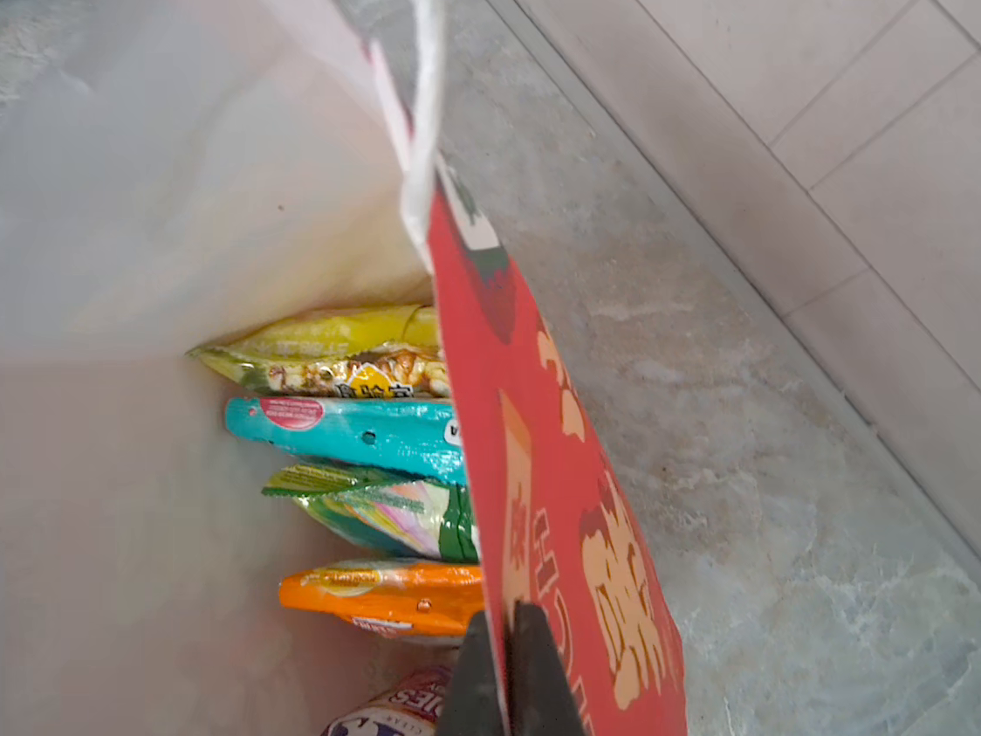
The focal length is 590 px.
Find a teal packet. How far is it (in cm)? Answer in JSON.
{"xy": [387, 433], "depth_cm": 23.6}
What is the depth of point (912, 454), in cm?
42.8
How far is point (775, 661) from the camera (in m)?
0.36
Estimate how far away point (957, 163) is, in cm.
30.3
